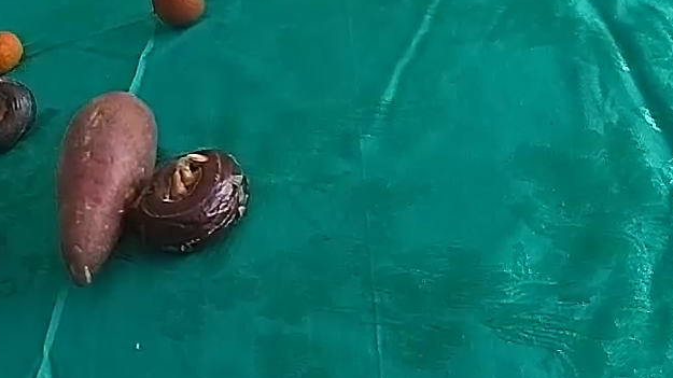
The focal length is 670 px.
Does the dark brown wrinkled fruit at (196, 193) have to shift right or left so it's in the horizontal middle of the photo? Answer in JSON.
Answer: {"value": "right"}
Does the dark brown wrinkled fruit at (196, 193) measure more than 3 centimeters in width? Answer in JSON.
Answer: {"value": true}
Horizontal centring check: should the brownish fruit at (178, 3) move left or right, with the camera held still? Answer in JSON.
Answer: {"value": "right"}
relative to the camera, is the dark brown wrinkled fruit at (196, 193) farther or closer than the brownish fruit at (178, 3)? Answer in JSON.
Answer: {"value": "closer"}
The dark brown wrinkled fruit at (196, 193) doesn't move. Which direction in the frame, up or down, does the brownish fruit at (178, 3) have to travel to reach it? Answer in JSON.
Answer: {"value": "down"}
